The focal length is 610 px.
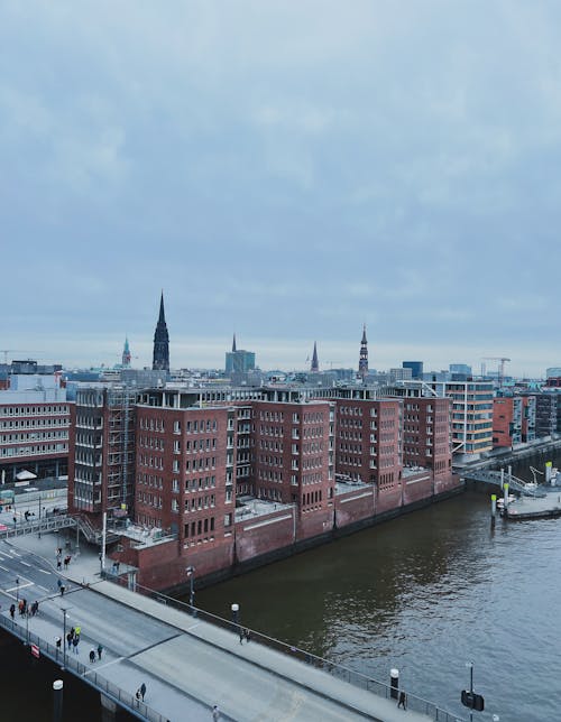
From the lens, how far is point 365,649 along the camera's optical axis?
193 ft

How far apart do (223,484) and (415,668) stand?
109 ft

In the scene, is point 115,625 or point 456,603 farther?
point 456,603

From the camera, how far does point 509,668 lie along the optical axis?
55.1 metres

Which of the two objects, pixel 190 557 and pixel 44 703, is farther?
pixel 190 557

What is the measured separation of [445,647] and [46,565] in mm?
43587

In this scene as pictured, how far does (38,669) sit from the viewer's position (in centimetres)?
5431

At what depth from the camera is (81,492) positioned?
79688 millimetres

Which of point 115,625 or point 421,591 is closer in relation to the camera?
point 115,625

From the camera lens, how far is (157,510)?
76188 millimetres

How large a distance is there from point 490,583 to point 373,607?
17.5 meters

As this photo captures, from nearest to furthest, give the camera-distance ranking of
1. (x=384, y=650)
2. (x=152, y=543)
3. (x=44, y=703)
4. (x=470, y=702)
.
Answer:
(x=470, y=702) → (x=44, y=703) → (x=384, y=650) → (x=152, y=543)

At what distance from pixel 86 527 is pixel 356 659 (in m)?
38.5

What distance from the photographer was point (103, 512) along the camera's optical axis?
2832 inches

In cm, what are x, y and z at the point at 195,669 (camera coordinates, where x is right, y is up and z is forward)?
(-646, -2357, 4644)

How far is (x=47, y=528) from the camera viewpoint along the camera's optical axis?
7650cm

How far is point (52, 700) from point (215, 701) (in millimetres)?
16399

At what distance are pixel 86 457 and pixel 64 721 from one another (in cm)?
3689

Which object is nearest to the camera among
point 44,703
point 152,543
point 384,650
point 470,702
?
point 470,702

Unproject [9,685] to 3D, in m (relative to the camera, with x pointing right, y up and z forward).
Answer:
(-23.01, -27.59, 51.72)

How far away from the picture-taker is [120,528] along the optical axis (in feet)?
251

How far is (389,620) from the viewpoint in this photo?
65938 millimetres

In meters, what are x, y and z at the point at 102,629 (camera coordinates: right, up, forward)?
(-15.62, -23.61, 53.50)
